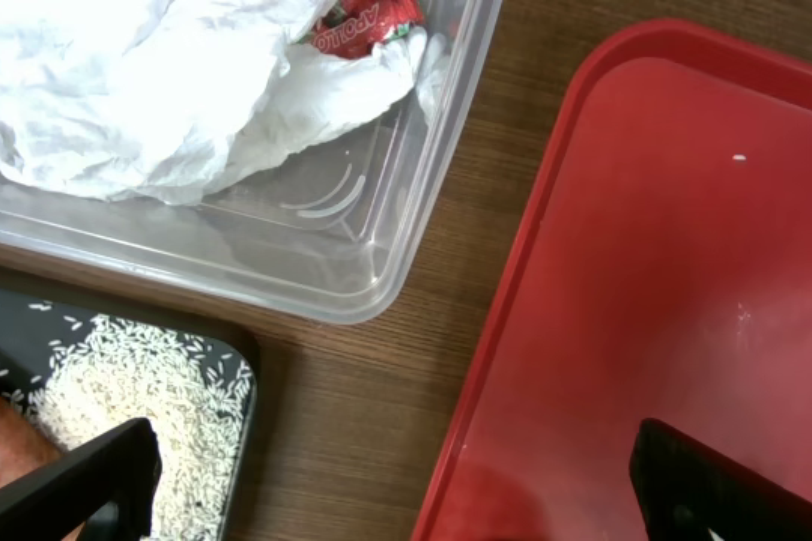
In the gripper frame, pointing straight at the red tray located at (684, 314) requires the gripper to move down.
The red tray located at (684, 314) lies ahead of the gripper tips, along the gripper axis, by 16 cm.
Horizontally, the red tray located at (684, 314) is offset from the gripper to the right.
